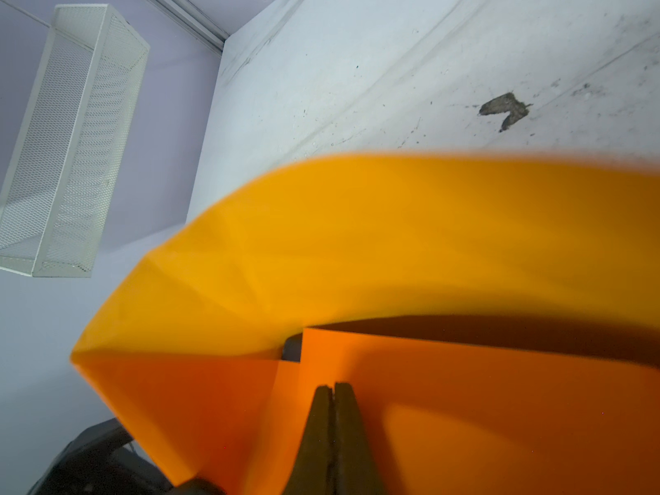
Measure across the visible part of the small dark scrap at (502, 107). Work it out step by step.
Physical span ≈ 2.4 cm
Edge pixels: (495, 97), (514, 123)
Span in the image = √((514 - 495)² + (123 - 97)²) = 32 px
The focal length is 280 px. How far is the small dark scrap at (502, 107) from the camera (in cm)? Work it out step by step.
Depth = focal length · physical span / span in the image = 280 · 2.4 / 32 = 21.0 cm
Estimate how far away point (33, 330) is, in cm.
42.2
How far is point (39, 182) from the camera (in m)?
0.400
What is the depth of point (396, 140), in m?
0.258
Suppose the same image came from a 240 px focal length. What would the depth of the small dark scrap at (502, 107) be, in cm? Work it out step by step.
Depth = focal length · physical span / span in the image = 240 · 2.4 / 32 = 18.0 cm
